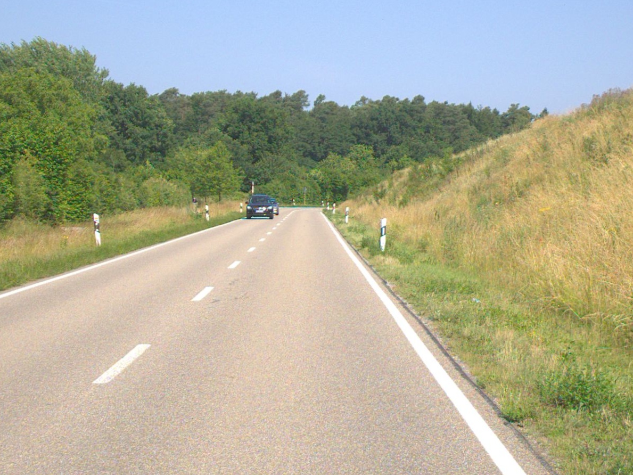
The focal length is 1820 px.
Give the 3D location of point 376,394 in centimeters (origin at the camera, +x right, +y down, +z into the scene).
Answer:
(46, 120, 1402)

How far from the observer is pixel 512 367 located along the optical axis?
15856mm

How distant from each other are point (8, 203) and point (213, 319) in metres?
53.2

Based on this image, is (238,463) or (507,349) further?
(507,349)

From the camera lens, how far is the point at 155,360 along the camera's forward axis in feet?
54.5

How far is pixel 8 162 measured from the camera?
233 feet

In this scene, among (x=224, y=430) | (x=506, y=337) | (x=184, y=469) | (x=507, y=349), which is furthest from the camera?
(x=506, y=337)

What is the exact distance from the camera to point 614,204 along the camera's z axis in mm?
32778

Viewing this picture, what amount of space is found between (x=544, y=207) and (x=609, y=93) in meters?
23.9

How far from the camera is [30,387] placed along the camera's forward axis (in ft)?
46.9

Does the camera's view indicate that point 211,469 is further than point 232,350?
No

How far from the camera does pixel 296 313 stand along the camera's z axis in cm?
2352

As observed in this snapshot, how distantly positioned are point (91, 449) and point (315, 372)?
497cm

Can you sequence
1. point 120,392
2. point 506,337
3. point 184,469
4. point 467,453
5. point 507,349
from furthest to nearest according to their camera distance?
point 506,337, point 507,349, point 120,392, point 467,453, point 184,469

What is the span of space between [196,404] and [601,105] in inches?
2158

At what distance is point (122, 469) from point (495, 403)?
4.04 m

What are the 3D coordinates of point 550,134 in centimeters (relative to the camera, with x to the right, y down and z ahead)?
(899, -393, 6992)

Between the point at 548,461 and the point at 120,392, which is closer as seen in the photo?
the point at 548,461

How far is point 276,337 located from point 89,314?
4180mm

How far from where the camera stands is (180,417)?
1251 centimetres

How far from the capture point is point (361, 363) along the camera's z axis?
54.6 ft

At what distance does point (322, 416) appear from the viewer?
1264 cm

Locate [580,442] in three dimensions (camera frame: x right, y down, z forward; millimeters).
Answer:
(1634, 1261, 11271)
